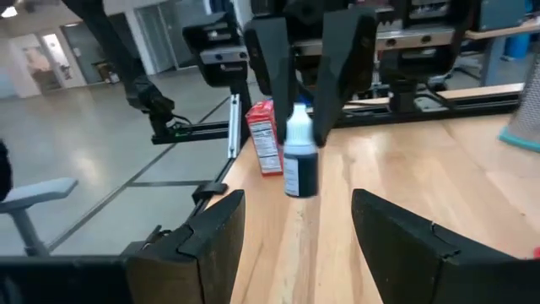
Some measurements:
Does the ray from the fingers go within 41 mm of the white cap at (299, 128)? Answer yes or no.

Yes.

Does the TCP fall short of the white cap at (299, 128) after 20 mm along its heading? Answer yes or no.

Yes.

